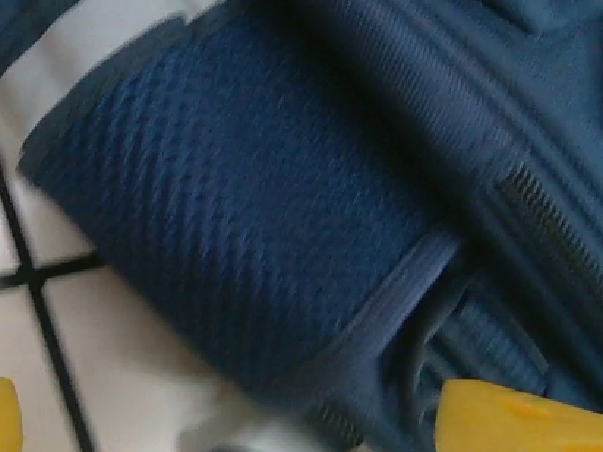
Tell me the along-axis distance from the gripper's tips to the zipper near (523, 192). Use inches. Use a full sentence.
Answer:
The along-axis distance from the fingertips to the zipper near (523, 192) works out to 1.0 in.
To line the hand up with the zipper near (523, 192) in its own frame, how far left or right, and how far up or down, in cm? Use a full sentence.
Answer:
Aligning the claw with the zipper near (523, 192) in the end effector's frame takes 5.4 cm right and 2.6 cm up.
